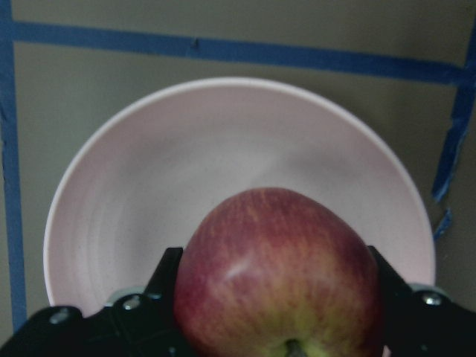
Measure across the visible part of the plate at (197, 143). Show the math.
Real span ≈ 16.8 cm
Opposite edges: (51, 206), (407, 172)
Span in the image = √((407 − 51)² + (206 − 172)²) = 358 px
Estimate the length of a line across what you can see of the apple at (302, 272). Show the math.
Real span ≈ 6.7 cm
Opposite edges: (178, 272), (377, 272)
Span in the image = 377 − 178 = 199 px
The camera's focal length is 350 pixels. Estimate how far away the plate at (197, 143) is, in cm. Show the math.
Distance = focal length × real span / span in the image = 350 × 16.8 / 358 = 16.4 cm
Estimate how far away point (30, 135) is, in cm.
19.2
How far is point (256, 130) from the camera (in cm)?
17.3
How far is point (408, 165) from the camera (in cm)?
18.3
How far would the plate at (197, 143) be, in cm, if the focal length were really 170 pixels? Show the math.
Distance = focal length × real span / span in the image = 170 × 16.8 / 358 = 8.0 cm
